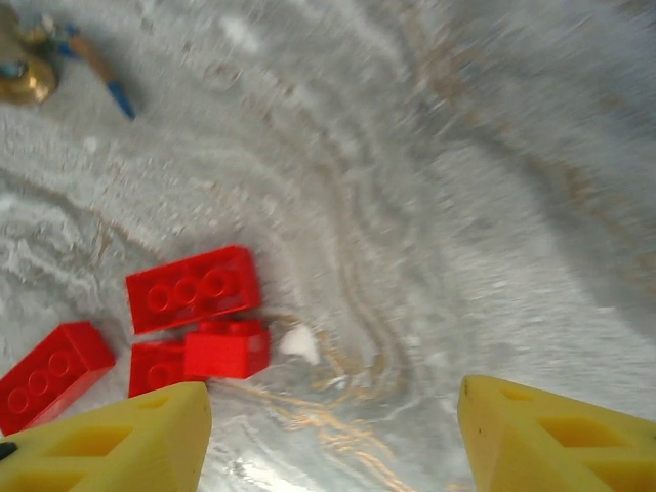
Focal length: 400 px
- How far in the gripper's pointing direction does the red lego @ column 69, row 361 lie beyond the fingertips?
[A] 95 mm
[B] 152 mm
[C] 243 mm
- A
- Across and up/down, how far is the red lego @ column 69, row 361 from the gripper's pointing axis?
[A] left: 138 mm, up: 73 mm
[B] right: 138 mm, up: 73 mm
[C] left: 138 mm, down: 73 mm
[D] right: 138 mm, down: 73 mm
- C
